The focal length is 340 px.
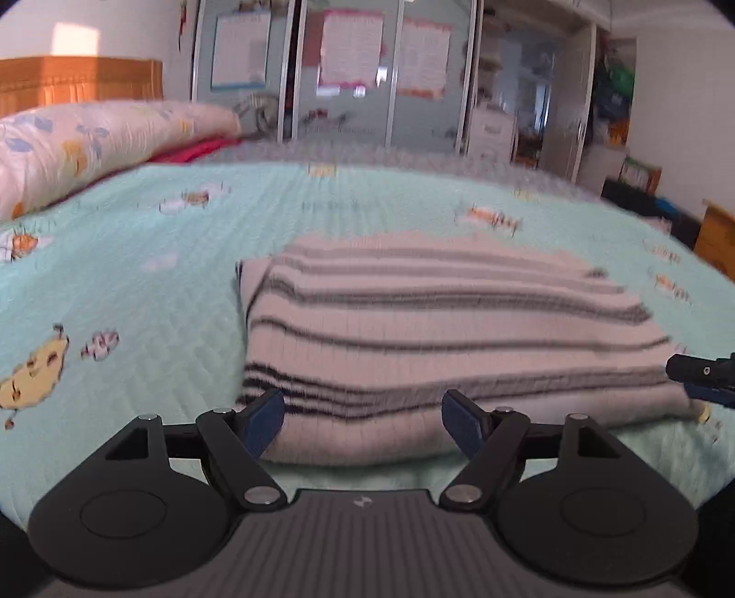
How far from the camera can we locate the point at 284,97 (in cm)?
203.2

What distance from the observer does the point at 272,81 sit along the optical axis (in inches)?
77.02

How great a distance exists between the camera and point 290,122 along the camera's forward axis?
6.995 ft

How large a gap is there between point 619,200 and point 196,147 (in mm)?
2162

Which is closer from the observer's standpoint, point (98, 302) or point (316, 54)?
point (98, 302)

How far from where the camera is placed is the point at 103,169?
569 millimetres

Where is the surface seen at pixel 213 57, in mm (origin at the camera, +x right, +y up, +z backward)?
(-1084, 1847, -1796)

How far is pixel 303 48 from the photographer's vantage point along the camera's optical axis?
1.834m

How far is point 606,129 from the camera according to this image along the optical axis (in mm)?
2060

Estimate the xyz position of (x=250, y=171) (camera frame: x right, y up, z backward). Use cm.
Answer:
(-26.0, 32.6, -72.0)

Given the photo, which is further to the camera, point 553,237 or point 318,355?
point 553,237

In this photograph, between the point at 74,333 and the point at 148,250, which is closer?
the point at 74,333

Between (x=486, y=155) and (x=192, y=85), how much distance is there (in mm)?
2230

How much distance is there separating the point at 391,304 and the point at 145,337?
0.191 metres

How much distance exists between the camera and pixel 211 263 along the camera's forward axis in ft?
1.113

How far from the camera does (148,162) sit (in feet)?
2.502

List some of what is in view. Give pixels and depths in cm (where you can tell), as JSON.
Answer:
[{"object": "floral pillow", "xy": [92, 147], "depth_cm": 47.9}, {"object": "wooden headboard", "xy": [78, 90]}, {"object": "mint green bedspread", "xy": [138, 285], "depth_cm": 28.6}, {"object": "red cloth", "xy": [193, 150], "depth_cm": 97.8}, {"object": "wooden cabinet", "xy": [717, 235]}]

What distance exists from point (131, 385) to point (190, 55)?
2489 mm
